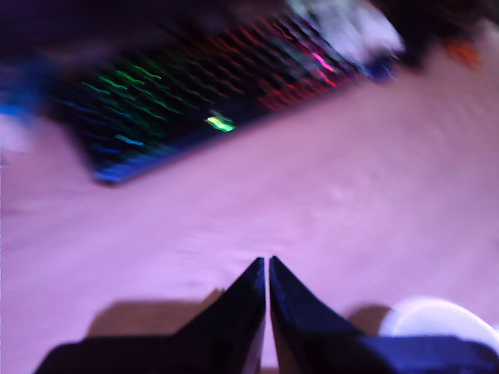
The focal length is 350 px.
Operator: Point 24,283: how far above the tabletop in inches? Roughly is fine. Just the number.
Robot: 0
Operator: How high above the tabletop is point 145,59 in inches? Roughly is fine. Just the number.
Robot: 2
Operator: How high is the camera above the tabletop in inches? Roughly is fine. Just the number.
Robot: 11
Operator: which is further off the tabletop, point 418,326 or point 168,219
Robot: point 418,326
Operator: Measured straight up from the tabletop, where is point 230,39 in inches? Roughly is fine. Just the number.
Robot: 2
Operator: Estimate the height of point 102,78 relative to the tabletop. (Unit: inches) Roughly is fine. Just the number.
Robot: 2
